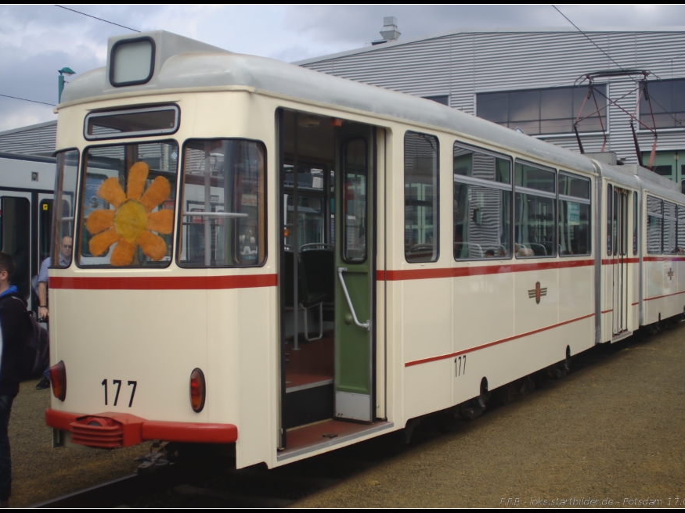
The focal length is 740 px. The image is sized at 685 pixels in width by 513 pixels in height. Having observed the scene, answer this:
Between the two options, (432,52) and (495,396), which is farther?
(432,52)

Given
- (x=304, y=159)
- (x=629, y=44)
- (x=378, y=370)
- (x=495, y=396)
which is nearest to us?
(x=378, y=370)

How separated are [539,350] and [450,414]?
176 cm

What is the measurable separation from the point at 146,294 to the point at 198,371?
0.61 metres

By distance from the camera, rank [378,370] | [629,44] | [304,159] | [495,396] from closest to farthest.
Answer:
1. [378,370]
2. [304,159]
3. [495,396]
4. [629,44]

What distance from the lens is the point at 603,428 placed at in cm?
711

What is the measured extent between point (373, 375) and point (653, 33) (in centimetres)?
2346

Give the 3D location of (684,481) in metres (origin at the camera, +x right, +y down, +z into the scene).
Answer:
(2.54, 1.67, 5.51)

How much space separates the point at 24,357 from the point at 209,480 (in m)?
1.64

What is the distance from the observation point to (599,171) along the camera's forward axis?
10.6 meters

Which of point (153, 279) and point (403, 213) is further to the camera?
point (403, 213)

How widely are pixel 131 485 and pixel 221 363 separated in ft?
4.94

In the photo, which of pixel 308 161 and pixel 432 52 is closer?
pixel 308 161

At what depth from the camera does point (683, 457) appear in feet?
20.1

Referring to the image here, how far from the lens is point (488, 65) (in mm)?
26911

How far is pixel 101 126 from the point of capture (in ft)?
16.2

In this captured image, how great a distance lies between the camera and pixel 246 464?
4.59 m

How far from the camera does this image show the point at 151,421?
4.59 m

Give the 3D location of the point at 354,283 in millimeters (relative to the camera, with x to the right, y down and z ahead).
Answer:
(93, 213, 5848)

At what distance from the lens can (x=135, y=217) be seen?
4.78 metres

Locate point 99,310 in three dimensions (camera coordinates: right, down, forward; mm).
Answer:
(-1581, 349, 4814)

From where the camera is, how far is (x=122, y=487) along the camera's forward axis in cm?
529

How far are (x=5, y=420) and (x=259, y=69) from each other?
2960mm
